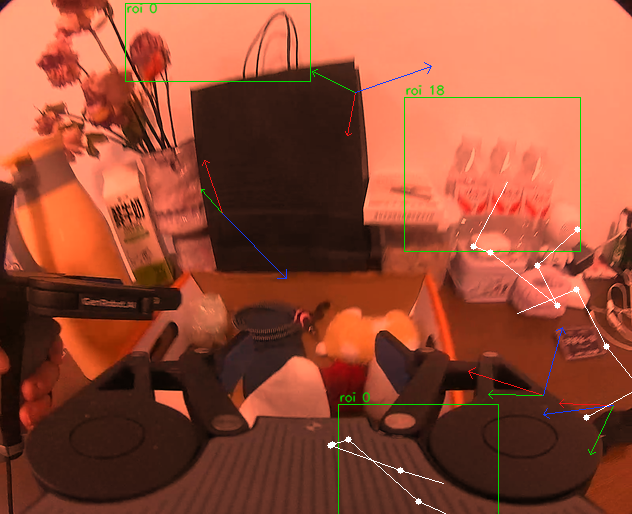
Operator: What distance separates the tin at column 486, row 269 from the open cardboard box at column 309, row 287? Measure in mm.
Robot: roughly 247 mm
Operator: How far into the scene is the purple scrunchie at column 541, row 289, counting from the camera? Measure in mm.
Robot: 317 mm, roughly.
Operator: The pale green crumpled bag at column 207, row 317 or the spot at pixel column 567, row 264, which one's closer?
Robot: That would be the pale green crumpled bag at column 207, row 317.
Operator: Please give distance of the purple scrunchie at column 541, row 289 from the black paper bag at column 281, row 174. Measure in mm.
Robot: approx 397 mm
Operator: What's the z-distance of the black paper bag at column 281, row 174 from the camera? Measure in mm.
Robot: Approximately 387 mm.
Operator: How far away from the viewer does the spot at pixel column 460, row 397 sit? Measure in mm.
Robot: Maybe 192 mm.
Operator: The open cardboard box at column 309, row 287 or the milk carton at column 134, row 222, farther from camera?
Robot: The milk carton is deeper.
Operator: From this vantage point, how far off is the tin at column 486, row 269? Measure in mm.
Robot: Maybe 361 mm.
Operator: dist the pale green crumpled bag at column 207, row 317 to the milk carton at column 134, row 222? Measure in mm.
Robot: It's about 245 mm.
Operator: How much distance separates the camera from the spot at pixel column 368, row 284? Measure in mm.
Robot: Around 357 mm.
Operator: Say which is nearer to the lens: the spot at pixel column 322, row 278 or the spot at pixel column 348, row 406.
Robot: Should be the spot at pixel column 348, row 406.
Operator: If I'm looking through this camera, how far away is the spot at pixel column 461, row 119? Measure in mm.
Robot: Its depth is about 381 mm.
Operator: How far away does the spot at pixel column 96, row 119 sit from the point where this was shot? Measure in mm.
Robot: Looks like 286 mm.
